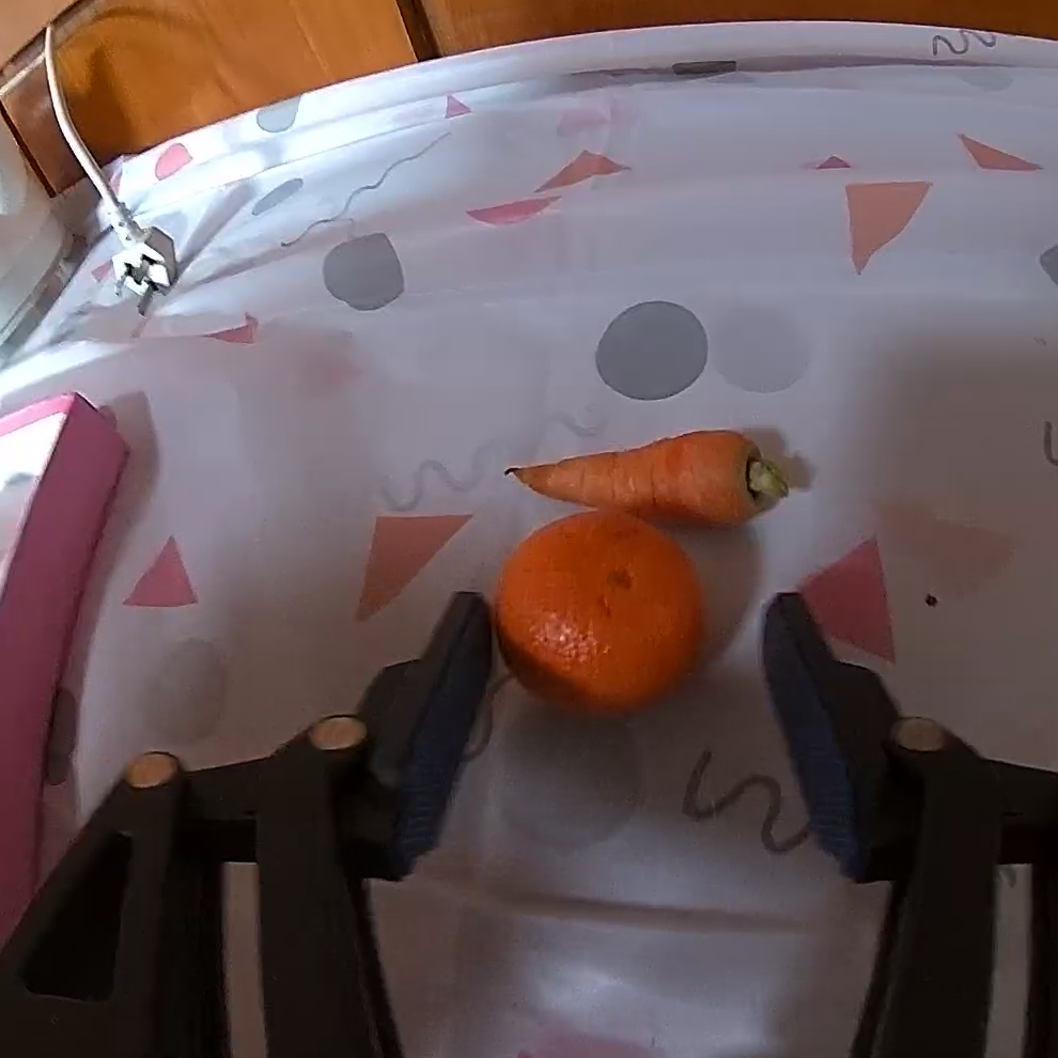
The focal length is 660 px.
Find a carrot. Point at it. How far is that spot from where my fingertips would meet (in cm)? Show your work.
Where the fingertips would meet: pixel (629, 612), depth ≈ 12.9 cm
Carrot: pixel (654, 477), depth ≈ 13.8 cm
Forward = object depth - fingertip depth = 13.8 - 12.9 = 0.9 cm
Right of the fingertips ≈ 0.5 cm
Down from the fingertips ≈ -2.7 cm
Distance = √(forward² + right² + down²) = √(0.9² + 0.5² + (-2.7)²) = 2.9 cm
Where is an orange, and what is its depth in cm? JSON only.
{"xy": [601, 610], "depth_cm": 10.5}
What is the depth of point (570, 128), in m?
0.256
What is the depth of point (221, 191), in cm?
30.7
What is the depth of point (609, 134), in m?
0.250
